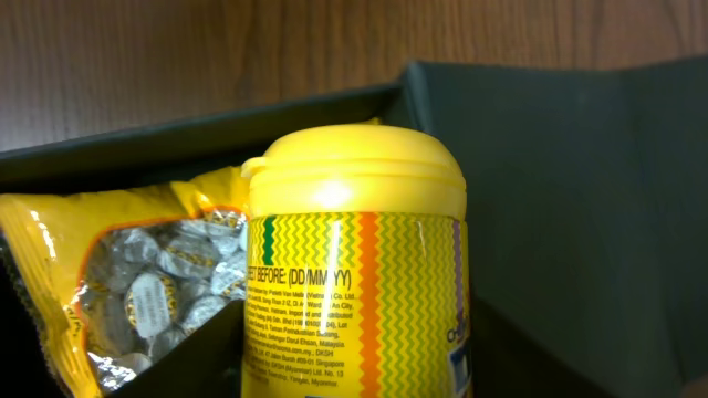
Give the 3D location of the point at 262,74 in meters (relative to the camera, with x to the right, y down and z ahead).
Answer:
(-0.046, -0.064, 0.187)

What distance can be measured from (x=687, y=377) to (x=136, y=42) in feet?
1.224

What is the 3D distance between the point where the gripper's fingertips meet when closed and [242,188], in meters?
0.083

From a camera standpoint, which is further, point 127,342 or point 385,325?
point 127,342

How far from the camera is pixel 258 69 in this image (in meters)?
0.187

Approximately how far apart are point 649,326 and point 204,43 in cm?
30.2

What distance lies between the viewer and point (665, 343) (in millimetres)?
220

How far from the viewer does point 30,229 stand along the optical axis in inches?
5.25

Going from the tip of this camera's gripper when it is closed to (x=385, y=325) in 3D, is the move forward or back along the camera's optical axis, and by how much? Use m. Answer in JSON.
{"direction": "back", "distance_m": 0.025}

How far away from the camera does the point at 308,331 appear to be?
0.233 ft

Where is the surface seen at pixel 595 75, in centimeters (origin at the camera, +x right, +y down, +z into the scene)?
(14.9, -7.4, 21.6)

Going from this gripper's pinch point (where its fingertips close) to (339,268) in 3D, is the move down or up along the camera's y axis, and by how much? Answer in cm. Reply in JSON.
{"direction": "up", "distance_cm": 2.1}

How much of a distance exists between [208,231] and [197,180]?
22 millimetres

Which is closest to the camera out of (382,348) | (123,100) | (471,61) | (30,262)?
(382,348)

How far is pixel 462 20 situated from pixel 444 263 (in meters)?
0.179

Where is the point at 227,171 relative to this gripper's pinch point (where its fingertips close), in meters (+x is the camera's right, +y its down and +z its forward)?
(-0.053, -0.046, 0.059)

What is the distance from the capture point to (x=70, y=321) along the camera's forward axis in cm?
13.4

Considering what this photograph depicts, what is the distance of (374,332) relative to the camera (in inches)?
2.74

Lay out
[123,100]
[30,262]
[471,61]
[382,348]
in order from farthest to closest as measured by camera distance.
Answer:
[471,61]
[123,100]
[30,262]
[382,348]

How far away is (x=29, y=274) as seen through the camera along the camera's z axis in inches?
5.26

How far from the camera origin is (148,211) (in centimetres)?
14.3

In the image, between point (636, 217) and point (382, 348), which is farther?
point (636, 217)

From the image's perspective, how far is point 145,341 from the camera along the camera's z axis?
139 mm

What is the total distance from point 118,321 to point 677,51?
13.59 inches

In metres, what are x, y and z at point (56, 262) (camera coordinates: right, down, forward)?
(-0.111, 0.025, 0.134)

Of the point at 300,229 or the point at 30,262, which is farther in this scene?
the point at 30,262
